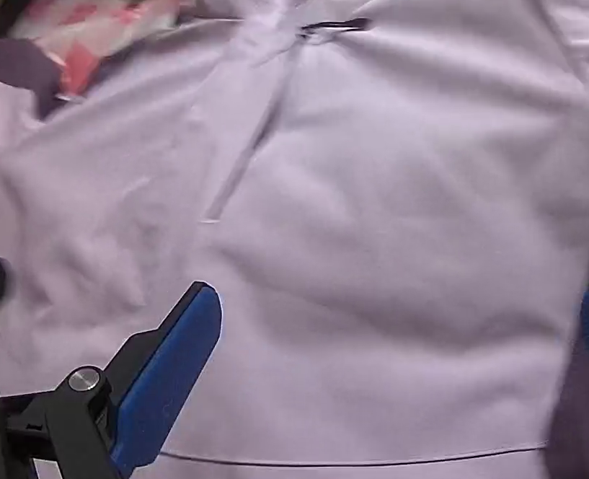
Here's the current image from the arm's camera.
please estimate depth for pixel (25,206)
Reply in plain English.

The range from the camera to pixel (25,206) is 0.355 m.

Work out how far pixel (154,410) is from pixel (33,346). Reply in plain English.

The direct distance between pixel (154,410) and pixel (33,346) works out to 0.212 m.

Measure pixel (205,19) to pixel (25,206), straight line. Reply in plain English.

As the crow flies, pixel (205,19) to pixel (25,206) is 0.250 m.

Less than 0.041 m from the camera: is that where pixel (154,410) is? (Y/N)

N.

From the camera's point of view, how much farther is pixel (31,172) than pixel (200,293)? Reply in plain English.

Subtracting the depth of pixel (200,293) from that of pixel (31,172) gives 0.256 m.

